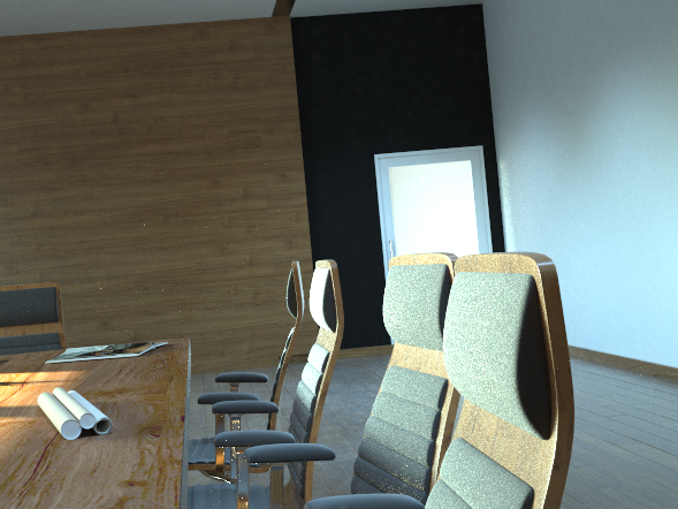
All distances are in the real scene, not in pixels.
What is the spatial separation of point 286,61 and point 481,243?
2.90 meters

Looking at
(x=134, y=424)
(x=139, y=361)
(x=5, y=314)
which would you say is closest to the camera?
(x=134, y=424)

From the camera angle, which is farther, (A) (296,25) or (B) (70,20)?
(A) (296,25)

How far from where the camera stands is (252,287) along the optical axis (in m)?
10.8

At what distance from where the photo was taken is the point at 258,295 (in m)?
10.8

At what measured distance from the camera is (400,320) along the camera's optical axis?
2.34 metres

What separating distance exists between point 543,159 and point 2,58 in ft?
18.4

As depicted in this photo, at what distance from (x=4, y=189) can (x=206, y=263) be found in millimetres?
2250

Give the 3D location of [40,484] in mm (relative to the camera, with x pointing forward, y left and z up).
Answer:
(1692, 503, -388)

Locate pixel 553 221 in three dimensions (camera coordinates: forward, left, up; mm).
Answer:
(9752, -2004, 309)

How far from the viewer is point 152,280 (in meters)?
10.6

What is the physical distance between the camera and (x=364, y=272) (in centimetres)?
1107

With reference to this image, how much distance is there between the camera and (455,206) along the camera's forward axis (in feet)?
36.9

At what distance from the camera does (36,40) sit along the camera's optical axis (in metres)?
10.5

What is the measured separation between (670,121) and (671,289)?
1.20 meters

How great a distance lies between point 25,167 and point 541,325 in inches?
394

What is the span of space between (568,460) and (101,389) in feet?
6.93

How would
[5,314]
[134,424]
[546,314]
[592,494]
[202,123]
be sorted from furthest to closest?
[202,123] → [5,314] → [592,494] → [134,424] → [546,314]

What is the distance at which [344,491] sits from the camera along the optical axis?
491 cm

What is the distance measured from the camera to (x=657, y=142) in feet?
24.6

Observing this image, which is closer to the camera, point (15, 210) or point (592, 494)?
point (592, 494)

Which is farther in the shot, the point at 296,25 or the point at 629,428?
the point at 296,25

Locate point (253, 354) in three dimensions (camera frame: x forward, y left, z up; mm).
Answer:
(10786, 906, -1056)
